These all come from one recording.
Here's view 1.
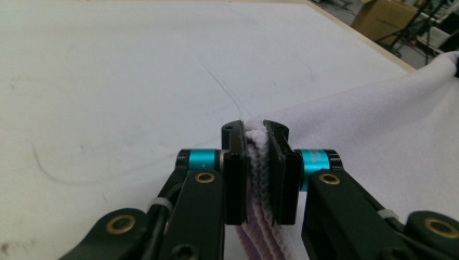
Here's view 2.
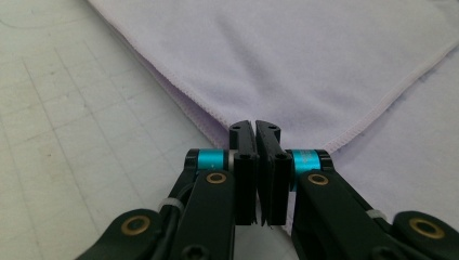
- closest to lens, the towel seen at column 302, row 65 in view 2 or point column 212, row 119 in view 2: point column 212, row 119 in view 2
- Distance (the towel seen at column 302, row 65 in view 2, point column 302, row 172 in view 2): 119 millimeters
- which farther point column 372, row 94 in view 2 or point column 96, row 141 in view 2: point column 372, row 94 in view 2
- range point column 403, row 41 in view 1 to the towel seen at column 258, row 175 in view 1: 3006 millimeters
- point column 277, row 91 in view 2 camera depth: 155 millimeters
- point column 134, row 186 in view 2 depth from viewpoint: 110 millimeters
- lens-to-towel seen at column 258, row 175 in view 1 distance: 91 millimeters
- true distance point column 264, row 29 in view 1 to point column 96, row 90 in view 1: 247 millimeters
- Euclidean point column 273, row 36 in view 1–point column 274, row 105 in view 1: 154 millimeters
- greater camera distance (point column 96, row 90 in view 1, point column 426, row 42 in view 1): point column 426, row 42 in view 1
